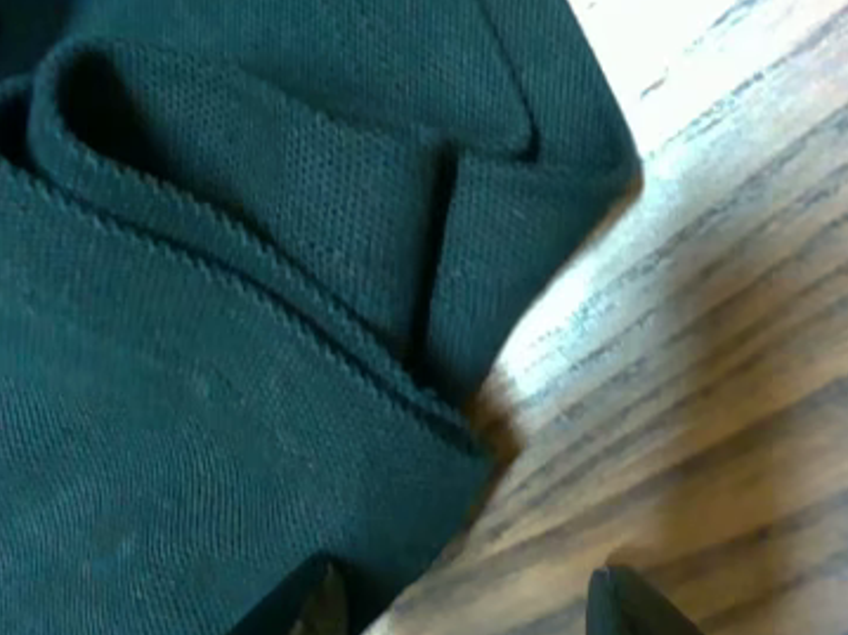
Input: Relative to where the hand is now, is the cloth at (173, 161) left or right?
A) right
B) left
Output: B
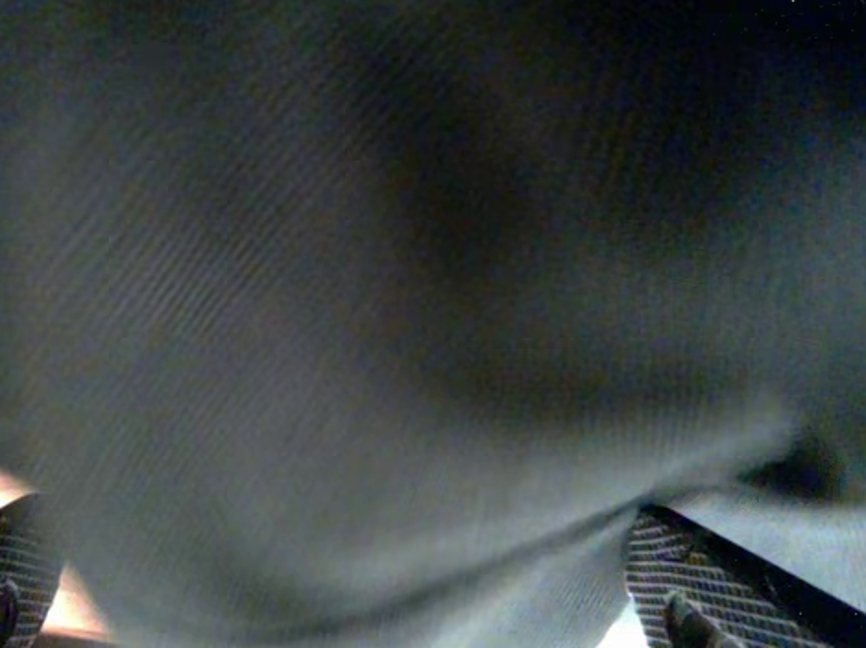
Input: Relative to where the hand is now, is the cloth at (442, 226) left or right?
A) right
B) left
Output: A
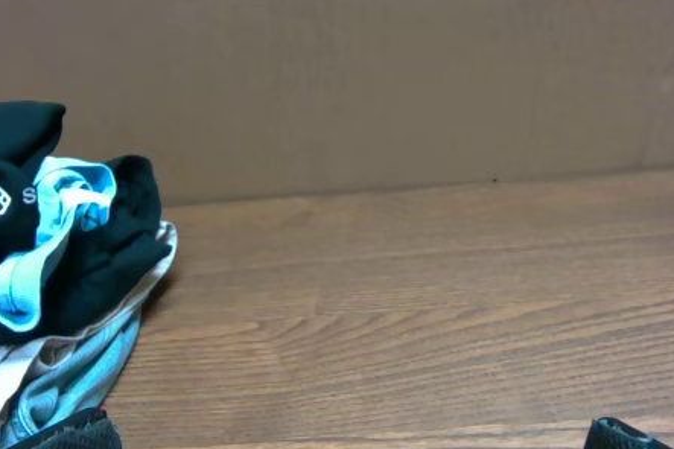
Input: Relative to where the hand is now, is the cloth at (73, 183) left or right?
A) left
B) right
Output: A
